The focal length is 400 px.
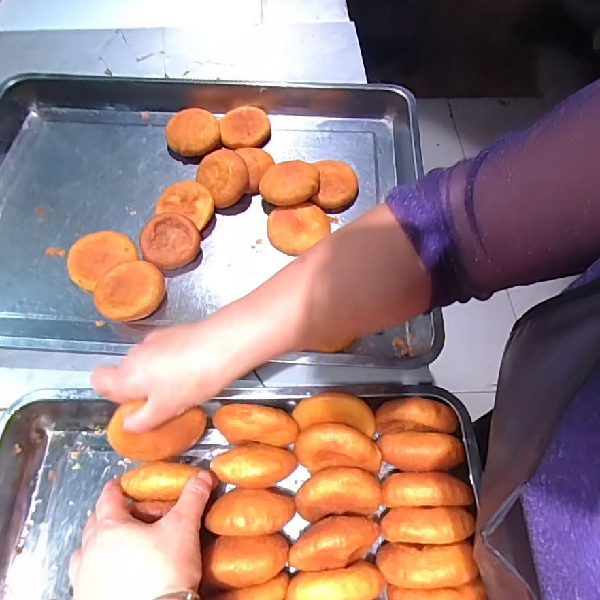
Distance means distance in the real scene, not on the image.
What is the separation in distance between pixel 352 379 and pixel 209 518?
0.22 metres

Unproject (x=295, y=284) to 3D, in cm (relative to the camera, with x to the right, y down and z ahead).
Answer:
(-0.4, -1.2, 32.2)

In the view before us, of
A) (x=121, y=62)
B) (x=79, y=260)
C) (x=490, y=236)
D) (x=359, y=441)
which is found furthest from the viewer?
(x=121, y=62)

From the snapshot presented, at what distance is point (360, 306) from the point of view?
0.32m

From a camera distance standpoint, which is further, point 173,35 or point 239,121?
point 173,35

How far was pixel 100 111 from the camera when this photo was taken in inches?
27.19

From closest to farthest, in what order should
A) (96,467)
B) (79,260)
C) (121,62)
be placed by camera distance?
(96,467), (79,260), (121,62)

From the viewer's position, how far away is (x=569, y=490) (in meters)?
0.19

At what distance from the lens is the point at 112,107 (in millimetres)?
690

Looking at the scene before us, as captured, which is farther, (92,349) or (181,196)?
(181,196)

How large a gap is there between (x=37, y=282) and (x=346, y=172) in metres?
0.47

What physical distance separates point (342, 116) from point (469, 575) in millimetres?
655

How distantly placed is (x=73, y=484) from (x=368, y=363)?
0.34 meters

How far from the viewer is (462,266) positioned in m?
0.31

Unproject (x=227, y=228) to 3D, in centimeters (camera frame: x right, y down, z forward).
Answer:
(-10.7, -10.6, 59.5)

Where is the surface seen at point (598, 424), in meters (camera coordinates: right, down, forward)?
(0.140, 0.059, 0.189)

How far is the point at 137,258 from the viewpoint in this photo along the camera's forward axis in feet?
1.78

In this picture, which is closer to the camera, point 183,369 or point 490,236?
point 490,236

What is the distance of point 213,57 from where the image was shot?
766 mm

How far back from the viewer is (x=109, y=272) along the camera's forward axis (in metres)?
0.52

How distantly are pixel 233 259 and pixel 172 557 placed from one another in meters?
0.37

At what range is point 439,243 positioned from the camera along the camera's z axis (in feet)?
0.99

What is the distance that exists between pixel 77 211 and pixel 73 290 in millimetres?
140
